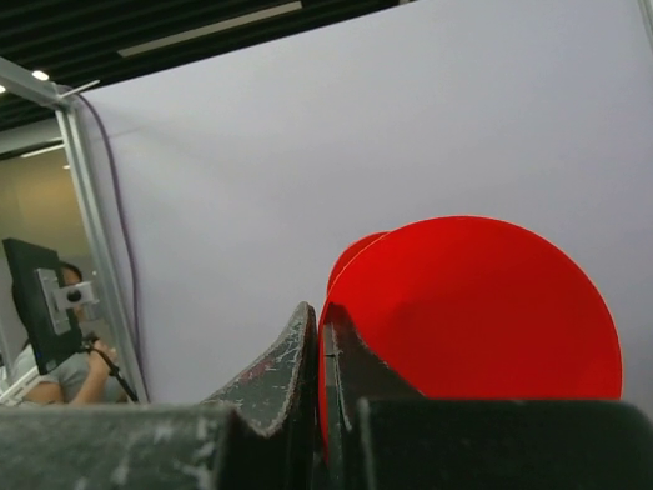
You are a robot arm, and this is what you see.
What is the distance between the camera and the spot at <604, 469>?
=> Somewhere near 3.1 cm.
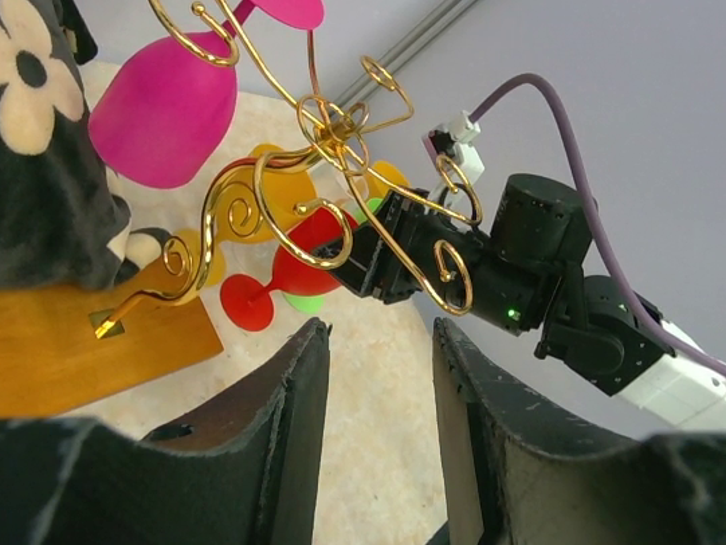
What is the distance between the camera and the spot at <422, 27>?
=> Somewhere near 87.7 cm.
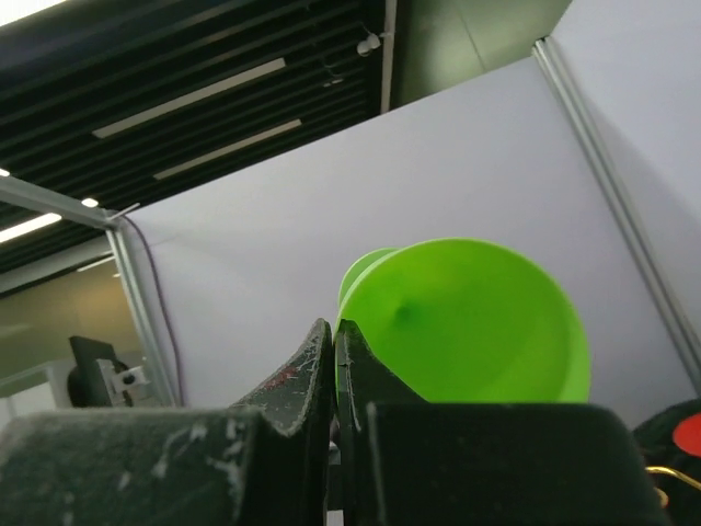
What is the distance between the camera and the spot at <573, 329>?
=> Somewhere near 14.4 cm.
